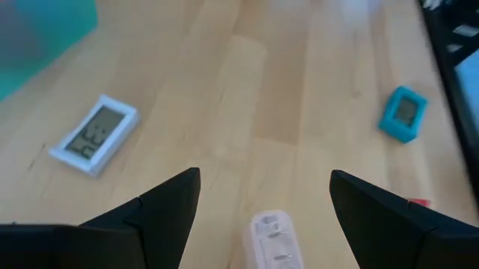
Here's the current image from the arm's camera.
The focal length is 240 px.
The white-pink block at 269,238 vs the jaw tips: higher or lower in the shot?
In the shot, the white-pink block at 269,238 appears lower than the jaw tips.

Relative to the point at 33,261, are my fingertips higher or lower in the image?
The fingertips are higher in the image.

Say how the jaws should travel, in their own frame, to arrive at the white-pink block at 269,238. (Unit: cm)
That's 0.7 centimeters to the right, 5.4 centimeters down and 2.1 centimeters forward.

